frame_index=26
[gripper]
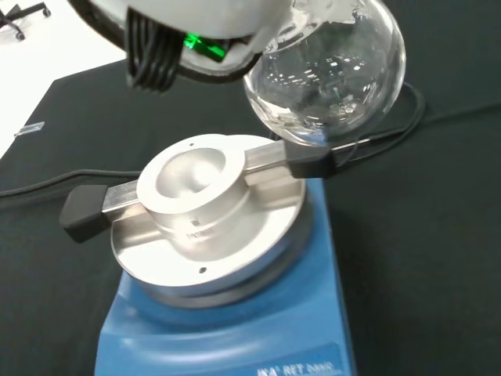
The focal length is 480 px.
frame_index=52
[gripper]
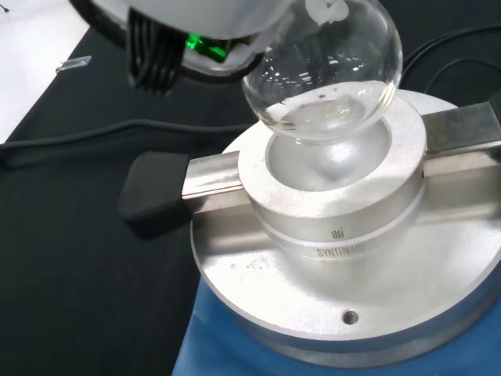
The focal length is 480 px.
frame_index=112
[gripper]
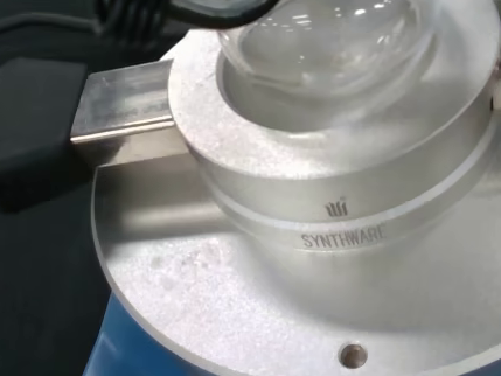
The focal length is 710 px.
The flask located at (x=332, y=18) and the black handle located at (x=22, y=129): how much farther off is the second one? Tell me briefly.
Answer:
Something like 1.2 in.
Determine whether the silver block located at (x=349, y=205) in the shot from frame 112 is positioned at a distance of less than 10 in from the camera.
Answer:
yep
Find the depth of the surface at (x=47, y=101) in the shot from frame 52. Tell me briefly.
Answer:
About 21.9 in from the camera.
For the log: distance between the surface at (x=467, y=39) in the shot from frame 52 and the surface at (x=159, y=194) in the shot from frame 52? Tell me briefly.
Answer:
~13.1 in
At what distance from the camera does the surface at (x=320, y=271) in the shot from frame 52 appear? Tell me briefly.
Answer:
Around 7.6 in.
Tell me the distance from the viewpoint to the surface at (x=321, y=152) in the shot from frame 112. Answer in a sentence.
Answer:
It's 5.9 in away.
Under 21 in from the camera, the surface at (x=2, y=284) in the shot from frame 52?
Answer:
yep
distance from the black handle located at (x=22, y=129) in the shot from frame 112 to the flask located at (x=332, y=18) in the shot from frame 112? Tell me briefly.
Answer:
3.3 in
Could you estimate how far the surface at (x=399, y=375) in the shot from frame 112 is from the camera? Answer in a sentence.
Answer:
It's about 5.6 in away.
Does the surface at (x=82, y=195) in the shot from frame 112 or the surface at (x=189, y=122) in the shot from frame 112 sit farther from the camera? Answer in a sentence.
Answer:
It's the surface at (x=82, y=195) in the shot from frame 112.
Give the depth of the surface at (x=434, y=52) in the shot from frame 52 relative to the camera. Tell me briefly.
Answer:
About 16.5 in.
